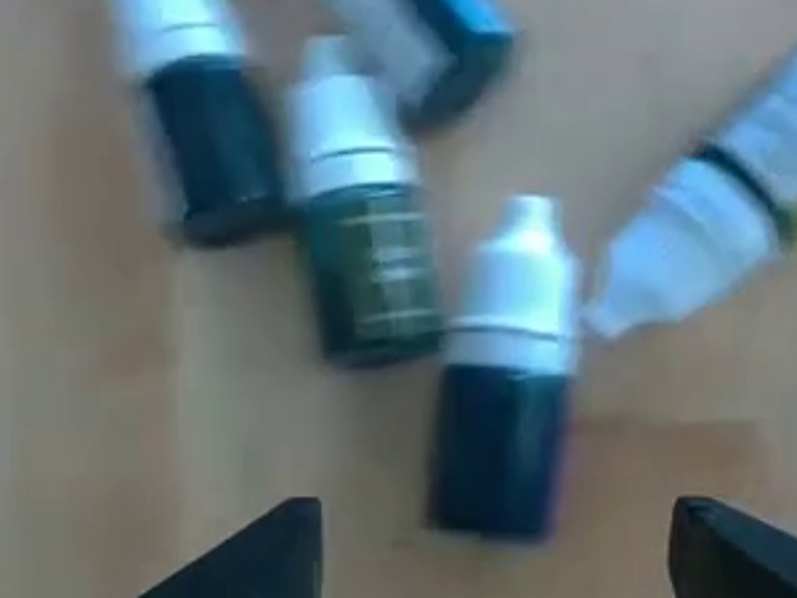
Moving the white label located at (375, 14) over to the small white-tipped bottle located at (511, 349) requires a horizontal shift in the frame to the right.
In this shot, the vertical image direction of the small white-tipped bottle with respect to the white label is down.
